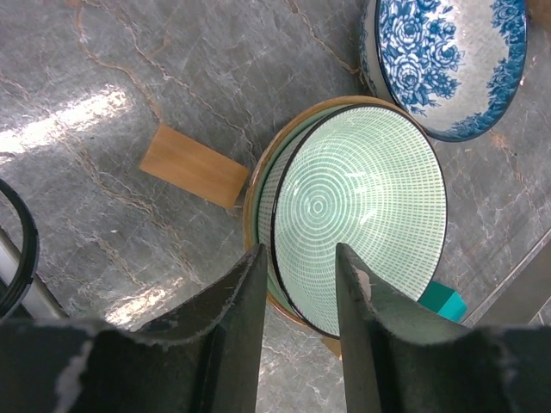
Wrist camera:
- farther-by the pale green bowl seen at (x=355, y=198) vs the surface at (x=418, y=326): 15 cm.
- camera depth of the surface at (x=541, y=213): 34 cm.
- greater camera distance (the surface at (x=114, y=247), the surface at (x=475, y=151)): The surface at (x=475, y=151).
- closer: the surface at (x=435, y=325) or the surface at (x=34, y=177): The surface at (x=435, y=325).
- depth at the surface at (x=363, y=326): 8 cm.
- the surface at (x=541, y=213) / the surface at (x=418, y=326) distance: 36 cm.
